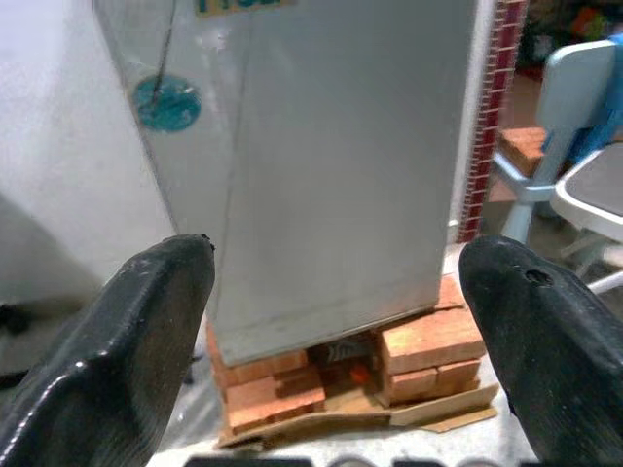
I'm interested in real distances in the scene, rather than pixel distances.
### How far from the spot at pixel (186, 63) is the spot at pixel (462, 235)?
98.4 cm

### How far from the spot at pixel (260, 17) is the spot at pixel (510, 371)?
43.6 cm

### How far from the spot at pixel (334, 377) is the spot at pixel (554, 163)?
73.3 cm

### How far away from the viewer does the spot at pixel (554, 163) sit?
94.3 cm

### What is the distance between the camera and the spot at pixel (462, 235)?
118.9 cm

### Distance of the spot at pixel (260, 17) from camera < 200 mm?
No

